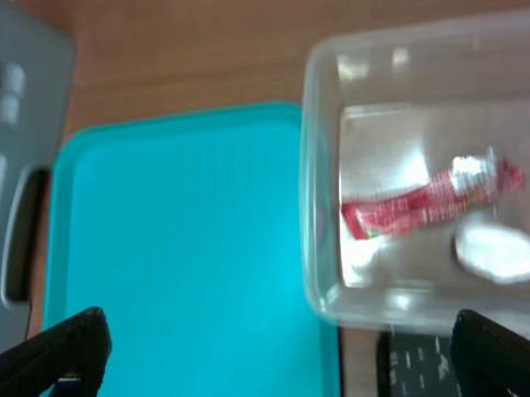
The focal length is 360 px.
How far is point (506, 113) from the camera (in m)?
0.299
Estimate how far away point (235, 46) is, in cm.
38.0
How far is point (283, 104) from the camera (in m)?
0.338
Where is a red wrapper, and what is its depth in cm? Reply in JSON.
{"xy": [440, 208], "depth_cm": 26.4}
